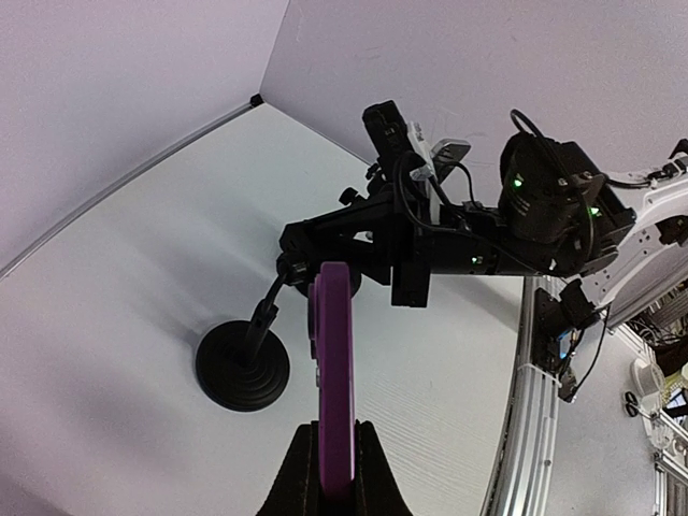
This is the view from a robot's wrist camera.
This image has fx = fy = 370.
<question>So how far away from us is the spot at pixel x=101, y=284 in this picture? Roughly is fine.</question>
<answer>40 cm</answer>
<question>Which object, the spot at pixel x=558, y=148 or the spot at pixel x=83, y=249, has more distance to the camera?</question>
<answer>The spot at pixel x=83, y=249</answer>
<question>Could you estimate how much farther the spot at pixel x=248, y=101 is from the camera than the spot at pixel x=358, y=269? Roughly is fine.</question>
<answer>48 cm</answer>
